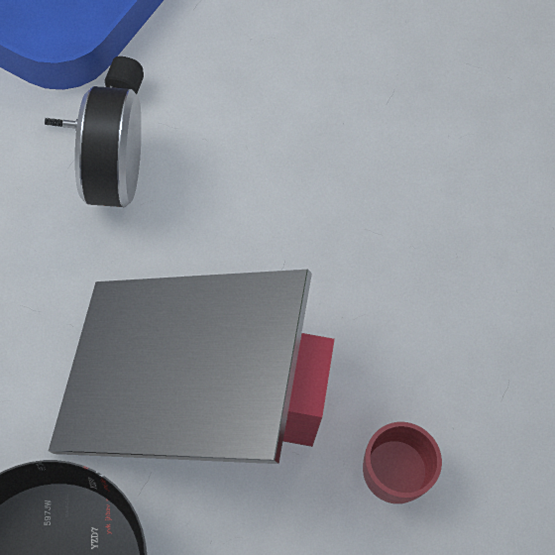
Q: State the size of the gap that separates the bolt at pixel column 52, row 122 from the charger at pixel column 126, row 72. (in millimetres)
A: ~19 millimeters
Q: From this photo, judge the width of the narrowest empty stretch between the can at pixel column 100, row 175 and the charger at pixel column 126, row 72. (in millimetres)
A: ~16 millimeters
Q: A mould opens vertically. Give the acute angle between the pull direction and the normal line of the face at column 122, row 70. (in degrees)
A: ~1 degree
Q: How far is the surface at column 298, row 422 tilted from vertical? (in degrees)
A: ~0 degrees
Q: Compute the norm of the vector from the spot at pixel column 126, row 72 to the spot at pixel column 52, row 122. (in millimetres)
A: ~69 millimeters
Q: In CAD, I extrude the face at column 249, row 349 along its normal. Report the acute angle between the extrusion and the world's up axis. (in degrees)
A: ~29 degrees
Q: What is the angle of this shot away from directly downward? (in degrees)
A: ~25 degrees
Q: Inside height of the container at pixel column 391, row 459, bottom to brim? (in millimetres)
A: ~29 millimeters
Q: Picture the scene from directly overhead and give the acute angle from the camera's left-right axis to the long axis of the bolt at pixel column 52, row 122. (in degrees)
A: ~6 degrees
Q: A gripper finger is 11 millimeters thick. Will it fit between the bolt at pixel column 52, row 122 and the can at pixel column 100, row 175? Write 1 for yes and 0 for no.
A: 1
